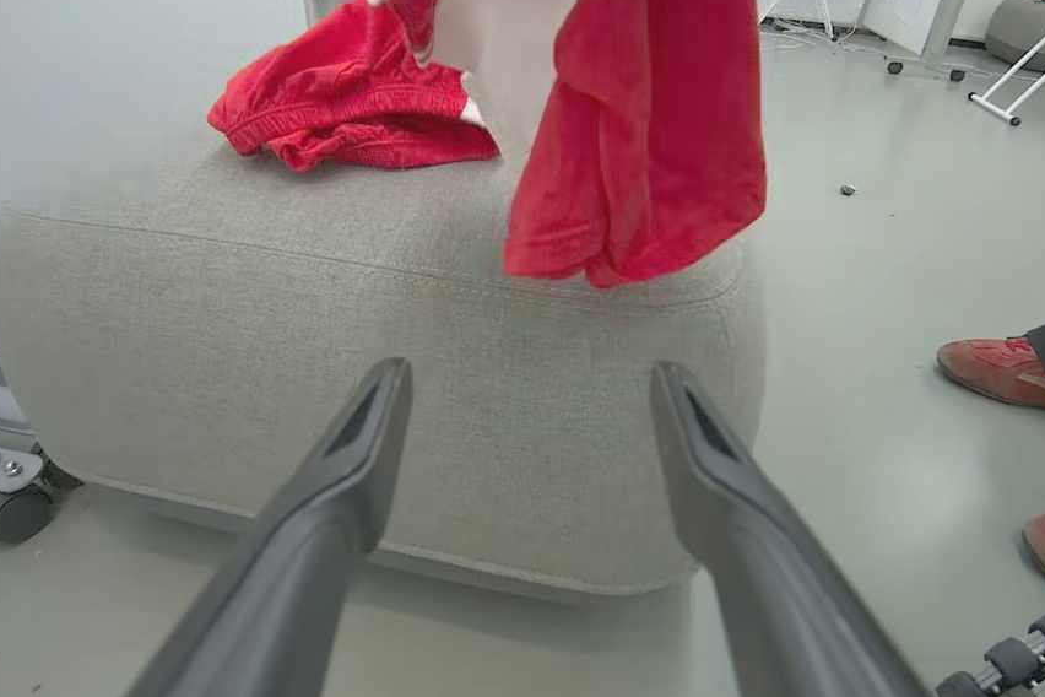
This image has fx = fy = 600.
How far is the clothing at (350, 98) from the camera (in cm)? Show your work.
Actual size ≈ 10.3 cm
Edges: (348, 3), (352, 164)
Size in pixels = sqrt((352 - 348)^2 + (164 - 3)^2) = 161 px
Distance = focal length * actual size / size in pixels = 600 * 10.3 / 161 = 38.4 cm
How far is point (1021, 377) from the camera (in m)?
0.741
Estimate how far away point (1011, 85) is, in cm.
240.1
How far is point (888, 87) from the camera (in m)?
2.236
